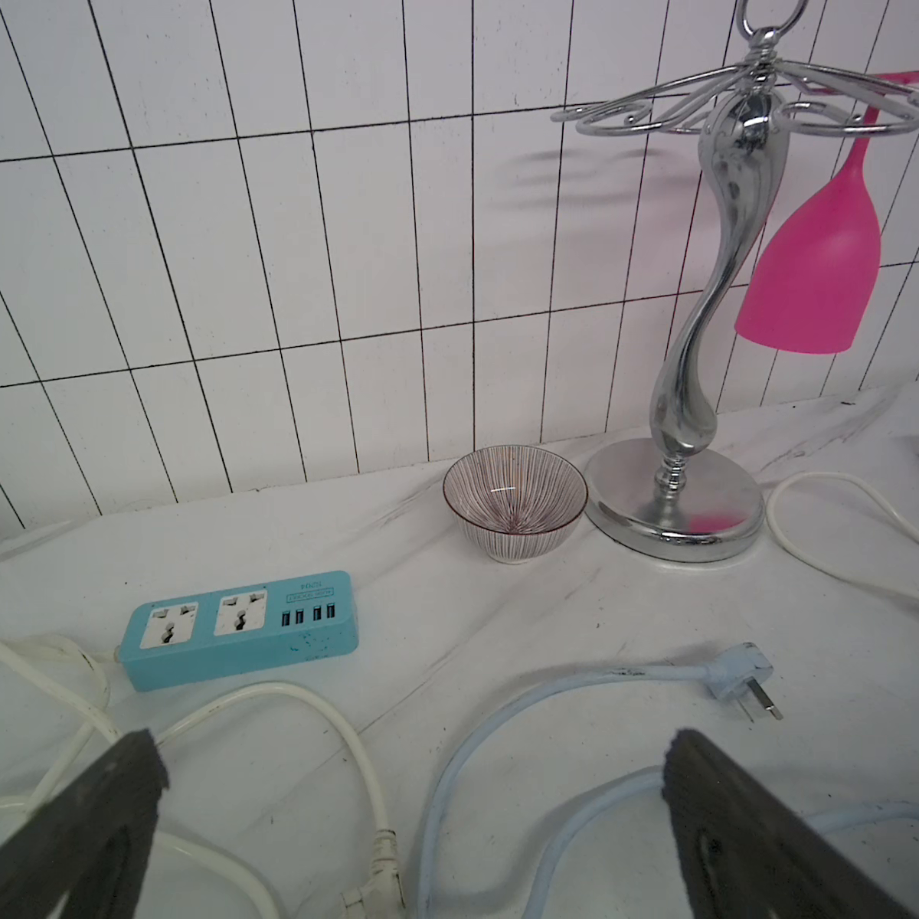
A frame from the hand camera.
L/R offset to the plug located at (742, 668) (cm):
right by 21
the power strip located at (221, 633) distance along gripper axis (cm):
19
the power strip located at (221, 633) left or right of hand:
left
